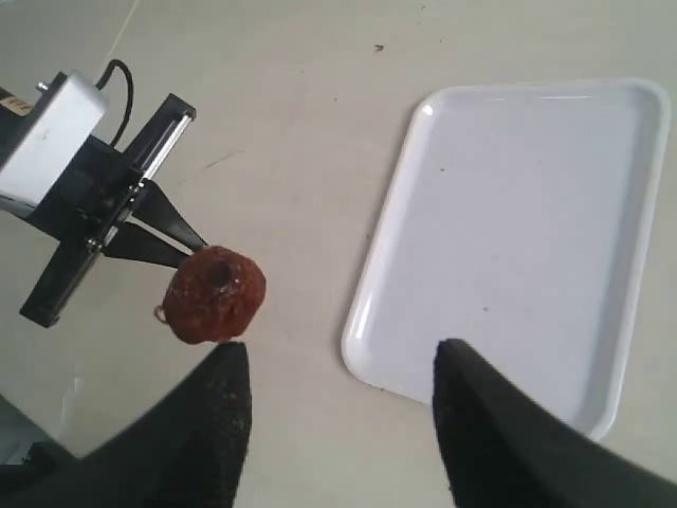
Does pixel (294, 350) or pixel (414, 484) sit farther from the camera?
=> Pixel (294, 350).
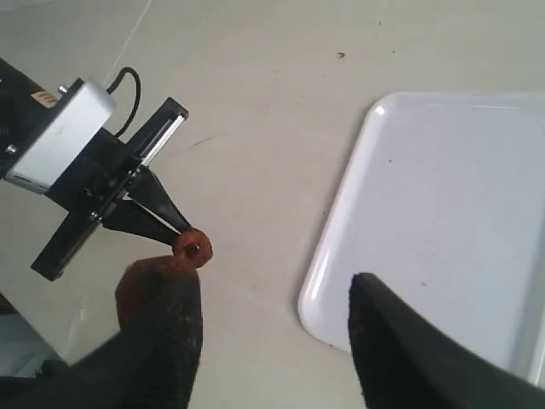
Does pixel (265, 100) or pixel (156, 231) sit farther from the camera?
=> Pixel (265, 100).
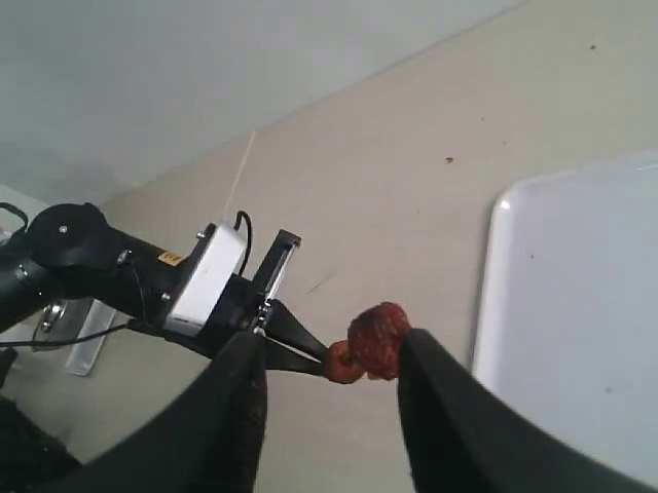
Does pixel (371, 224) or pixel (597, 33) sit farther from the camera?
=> Pixel (371, 224).
